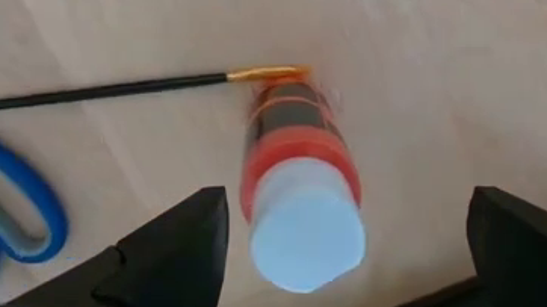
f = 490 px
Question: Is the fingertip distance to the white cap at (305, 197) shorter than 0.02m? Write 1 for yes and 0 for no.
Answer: 1

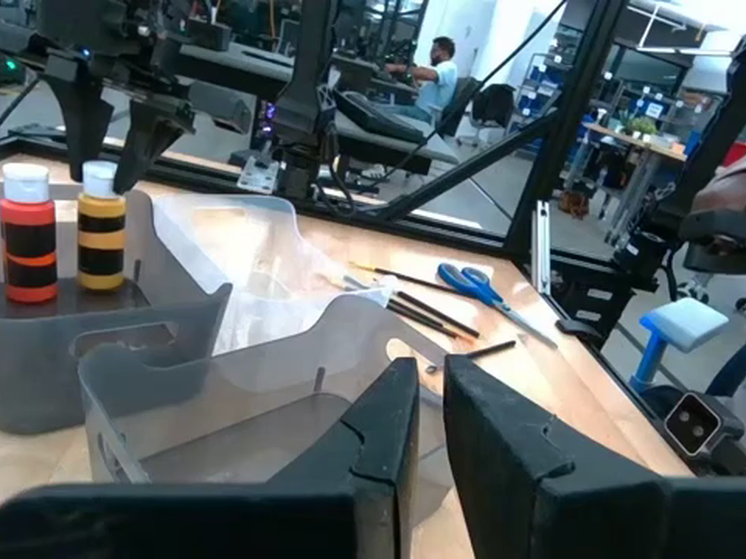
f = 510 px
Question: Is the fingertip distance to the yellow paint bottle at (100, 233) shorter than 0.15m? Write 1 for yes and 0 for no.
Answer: 0

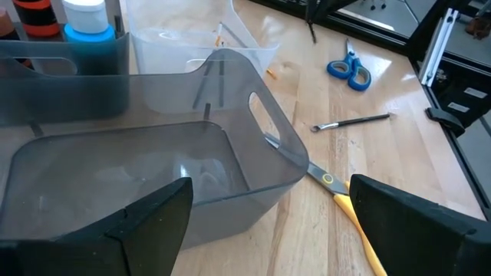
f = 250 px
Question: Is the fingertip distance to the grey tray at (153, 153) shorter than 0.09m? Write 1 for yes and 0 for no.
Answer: 0

